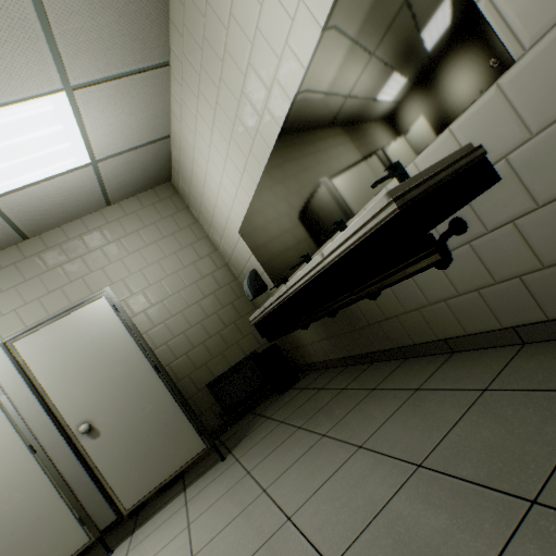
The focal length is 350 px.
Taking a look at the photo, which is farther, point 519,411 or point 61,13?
point 61,13

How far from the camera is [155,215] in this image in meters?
5.01

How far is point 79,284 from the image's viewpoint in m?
4.49

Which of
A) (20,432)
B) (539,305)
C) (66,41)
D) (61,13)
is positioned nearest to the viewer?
(539,305)

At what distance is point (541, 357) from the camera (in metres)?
1.48

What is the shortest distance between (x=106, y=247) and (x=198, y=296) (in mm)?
1304

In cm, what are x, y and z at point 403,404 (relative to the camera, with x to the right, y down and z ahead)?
(73, 74, 194)

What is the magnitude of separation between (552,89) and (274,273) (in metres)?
2.96

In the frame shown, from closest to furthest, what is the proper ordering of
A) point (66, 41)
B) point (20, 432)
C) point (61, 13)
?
point (61, 13) → point (66, 41) → point (20, 432)

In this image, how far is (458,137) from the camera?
4.92 feet

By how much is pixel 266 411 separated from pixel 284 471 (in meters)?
1.87

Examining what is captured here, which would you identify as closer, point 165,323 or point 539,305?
point 539,305

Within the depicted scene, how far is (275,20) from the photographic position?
2058mm

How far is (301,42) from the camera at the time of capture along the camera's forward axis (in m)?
1.98

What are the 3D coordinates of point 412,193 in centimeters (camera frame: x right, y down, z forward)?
(49, -30, 125)

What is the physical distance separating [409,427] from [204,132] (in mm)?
3166

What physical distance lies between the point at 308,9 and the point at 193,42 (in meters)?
1.41

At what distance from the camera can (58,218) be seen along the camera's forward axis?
14.6 ft

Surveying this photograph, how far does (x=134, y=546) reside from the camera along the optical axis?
264cm

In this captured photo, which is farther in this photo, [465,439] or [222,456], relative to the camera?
[222,456]

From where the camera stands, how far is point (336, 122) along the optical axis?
205 centimetres

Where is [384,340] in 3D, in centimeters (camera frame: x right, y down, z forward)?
(88, 51, 276)

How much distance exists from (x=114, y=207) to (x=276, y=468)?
4.04 m
